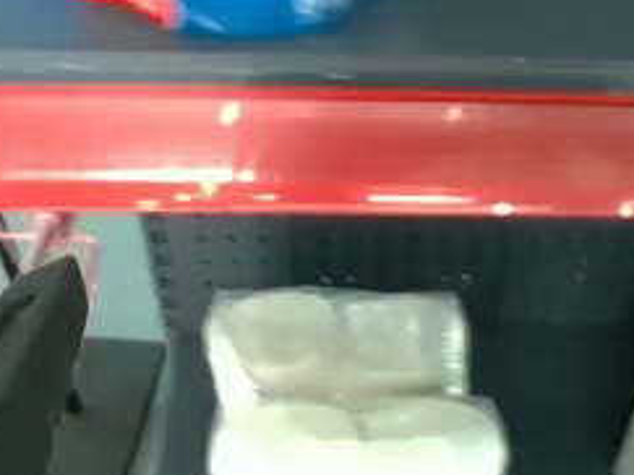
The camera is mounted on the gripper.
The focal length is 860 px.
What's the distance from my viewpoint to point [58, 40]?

about 30.3 cm

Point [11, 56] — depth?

about 29.5 cm

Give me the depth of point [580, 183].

about 29.9 cm

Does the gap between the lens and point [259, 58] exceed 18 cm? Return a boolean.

true

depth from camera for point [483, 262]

about 68.1 cm

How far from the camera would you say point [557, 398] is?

about 65.0 cm

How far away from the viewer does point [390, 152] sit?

about 30.1 cm

